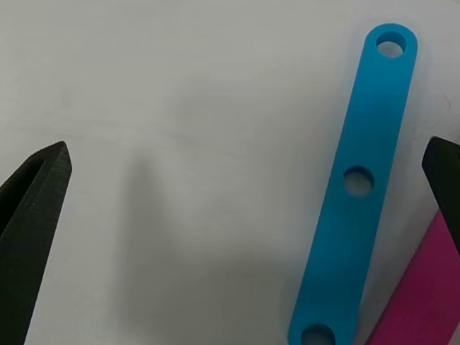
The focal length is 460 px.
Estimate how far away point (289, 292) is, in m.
0.147
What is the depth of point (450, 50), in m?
0.162
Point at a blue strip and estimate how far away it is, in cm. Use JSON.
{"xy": [325, 313], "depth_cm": 13.6}
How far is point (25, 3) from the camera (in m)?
0.199
